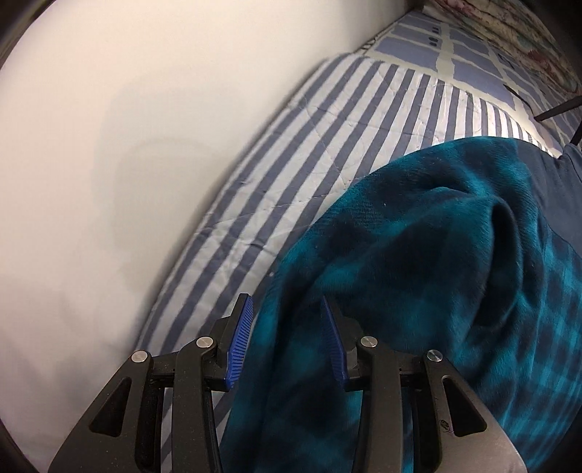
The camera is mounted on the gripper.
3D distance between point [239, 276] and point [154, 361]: 8.8 centimetres.
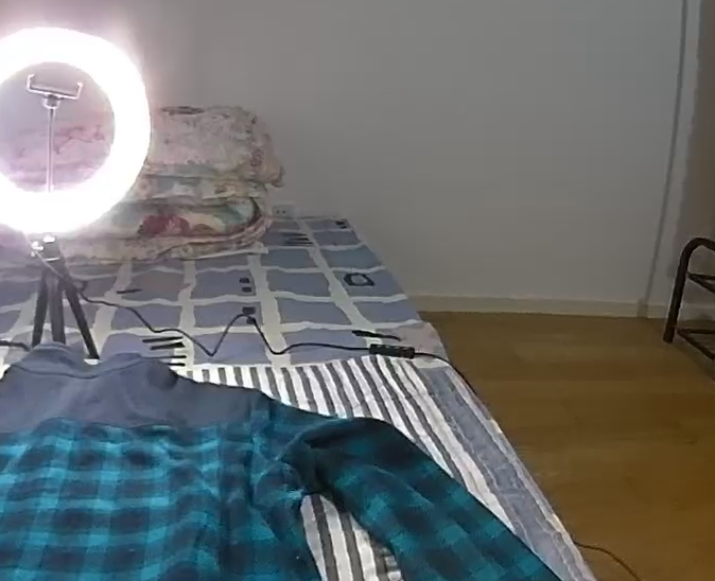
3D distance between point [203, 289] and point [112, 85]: 53.9 centimetres.
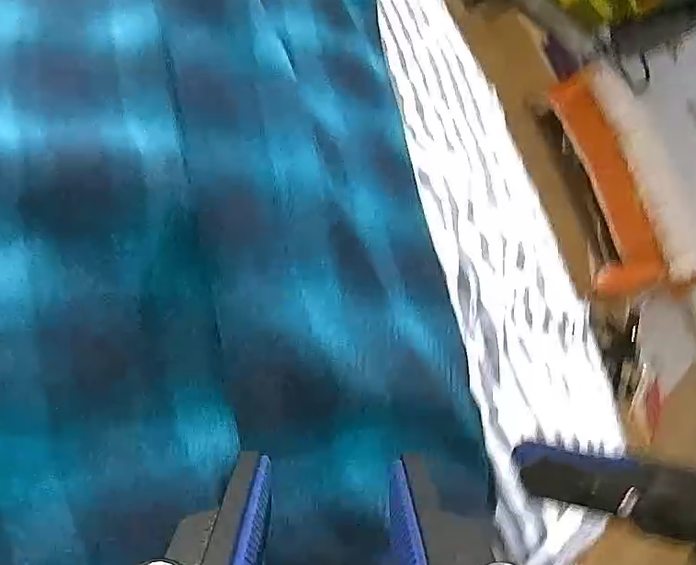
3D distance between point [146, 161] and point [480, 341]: 20.4 centimetres.
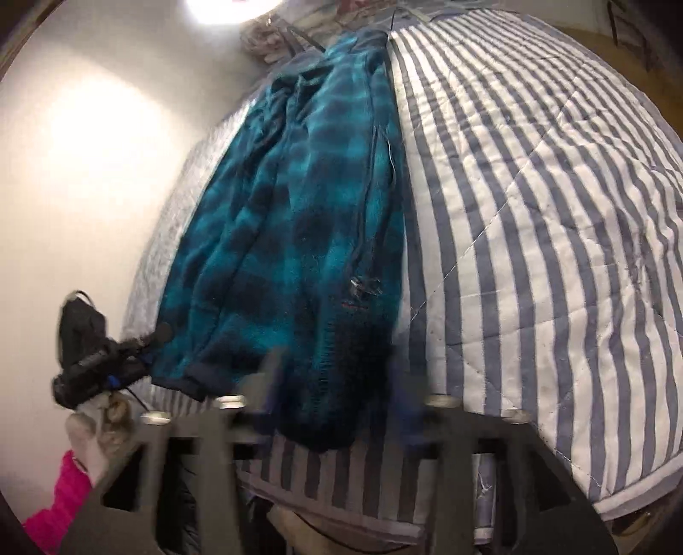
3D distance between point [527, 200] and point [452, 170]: 6.0 centimetres.
